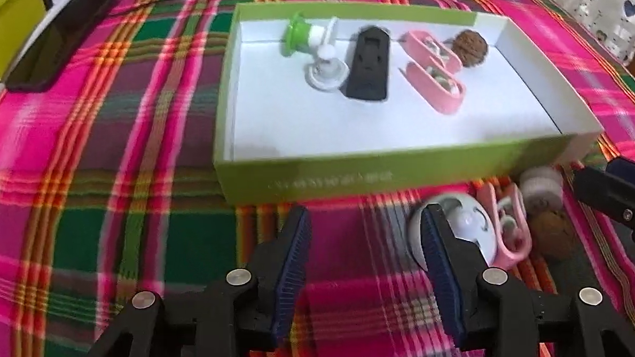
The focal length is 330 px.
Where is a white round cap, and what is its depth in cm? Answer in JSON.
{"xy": [539, 186], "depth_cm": 16.1}
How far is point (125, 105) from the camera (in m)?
0.18
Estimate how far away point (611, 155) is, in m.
0.22
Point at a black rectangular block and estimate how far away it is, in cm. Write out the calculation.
Pixel: (368, 66)
Opposite edges: (351, 62), (388, 64)
Apparent span = √((388 - 351)² + (64 - 62)²) = 37 px
Actual span ≈ 2.4 cm
Distance = focal length · actual span / apparent span = 330 · 2.4 / 37 = 21.4 cm
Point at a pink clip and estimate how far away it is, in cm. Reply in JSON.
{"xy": [507, 226], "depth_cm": 15.0}
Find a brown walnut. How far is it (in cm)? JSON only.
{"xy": [470, 45], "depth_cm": 24.8}
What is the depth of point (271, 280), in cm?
7.6
